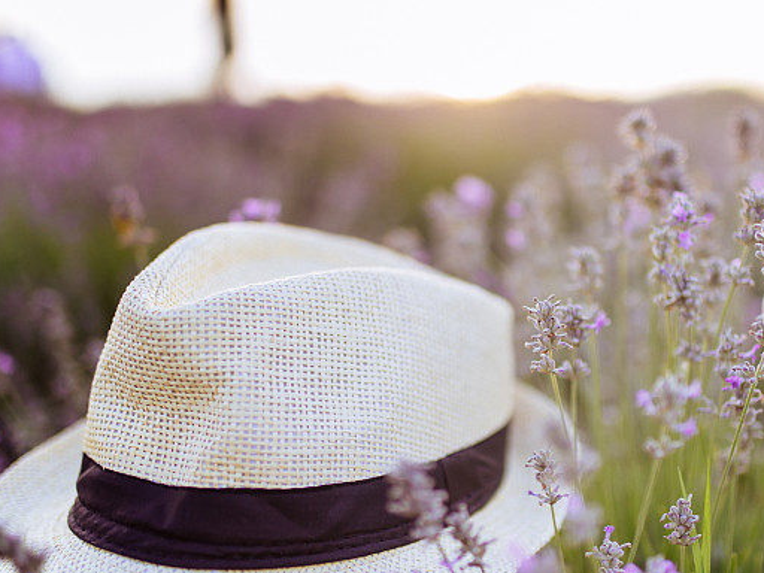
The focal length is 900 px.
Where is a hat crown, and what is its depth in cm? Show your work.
Location: (294, 363)
Edges: (94, 378), (509, 351)
Apparent span = √((509 − 94)² + (378 − 351)²) = 416 px
Actual span ≈ 18.2 cm
Distance from the camera = focal length × actual span ÷ apparent span = 900 × 18.2 ÷ 416 = 39.4 cm
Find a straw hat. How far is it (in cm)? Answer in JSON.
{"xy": [269, 455], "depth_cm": 37.6}
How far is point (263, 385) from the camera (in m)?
0.381
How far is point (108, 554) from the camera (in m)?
0.388
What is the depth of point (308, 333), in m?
0.394
